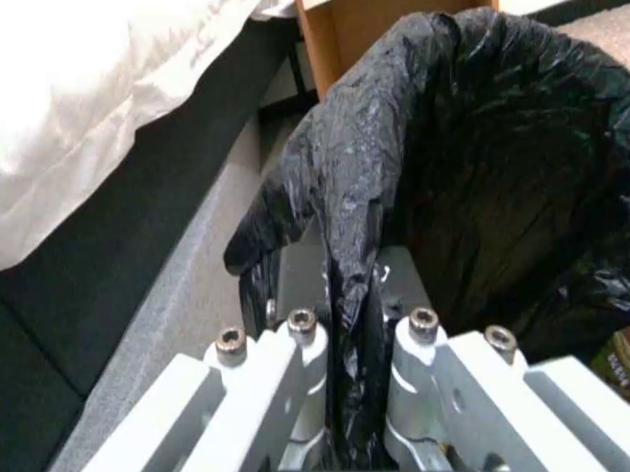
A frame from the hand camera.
the spot at <96, 106> depth beyond the spot at <517, 204> = 7.6 centimetres
distance to the spot at <581, 228> minus distance to the spot at <447, 72> = 5.3 centimetres
measured depth of the spot at <170, 157> = 44.2 centimetres
farther of the spot at <526, 309> and the spot at <532, 410> = the spot at <526, 309>
estimated 3D distance, the spot at <526, 309> to the spot at <170, 157> = 39.8 centimetres
dist the spot at <517, 204> to the spot at <532, 410> = 16.0 centimetres
